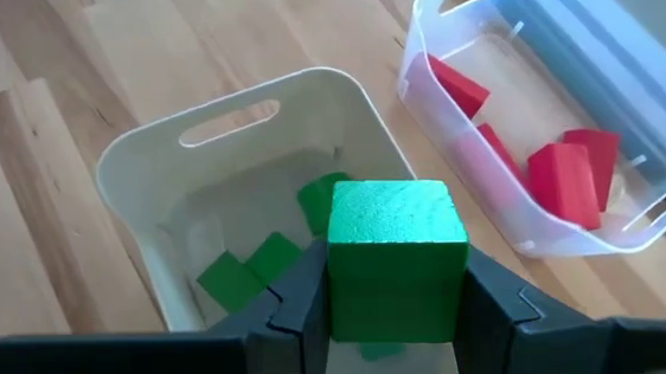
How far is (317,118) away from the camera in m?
0.248

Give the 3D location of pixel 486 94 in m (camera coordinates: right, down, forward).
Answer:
(0.113, -0.068, 0.278)

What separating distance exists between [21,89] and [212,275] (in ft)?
0.643

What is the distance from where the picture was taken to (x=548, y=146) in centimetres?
27.4

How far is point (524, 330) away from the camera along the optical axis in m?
0.059

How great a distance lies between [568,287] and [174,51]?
345mm

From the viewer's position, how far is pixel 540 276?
0.892 ft

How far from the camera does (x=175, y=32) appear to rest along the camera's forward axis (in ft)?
1.007

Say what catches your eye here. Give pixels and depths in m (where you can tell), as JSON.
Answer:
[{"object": "white tray", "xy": [139, 163], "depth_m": 0.200}, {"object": "clear tray", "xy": [625, 82]}, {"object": "green cube", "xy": [390, 242], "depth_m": 0.082}]

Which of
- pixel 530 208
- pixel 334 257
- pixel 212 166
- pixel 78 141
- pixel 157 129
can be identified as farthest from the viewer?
pixel 78 141

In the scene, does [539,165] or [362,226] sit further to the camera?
[539,165]

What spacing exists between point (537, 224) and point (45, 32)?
1.223 feet

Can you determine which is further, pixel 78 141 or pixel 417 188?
pixel 78 141

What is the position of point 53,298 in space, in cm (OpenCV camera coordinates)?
(-16.6, 6.7, 23.3)

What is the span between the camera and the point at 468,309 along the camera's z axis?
0.257ft

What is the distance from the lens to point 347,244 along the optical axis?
8.2 cm

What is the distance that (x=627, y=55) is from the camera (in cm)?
29.4

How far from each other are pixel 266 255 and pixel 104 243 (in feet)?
0.336
